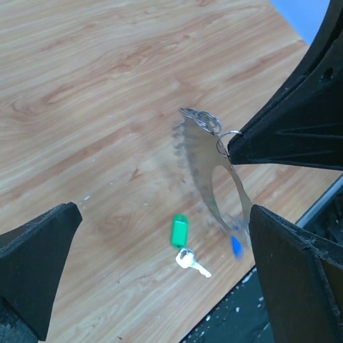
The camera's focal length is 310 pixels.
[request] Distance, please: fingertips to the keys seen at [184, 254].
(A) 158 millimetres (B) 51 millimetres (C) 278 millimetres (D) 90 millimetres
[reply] (C)
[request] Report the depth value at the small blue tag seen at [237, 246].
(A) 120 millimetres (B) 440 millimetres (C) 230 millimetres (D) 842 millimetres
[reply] (B)
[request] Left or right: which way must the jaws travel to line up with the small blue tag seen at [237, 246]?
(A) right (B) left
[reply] (A)
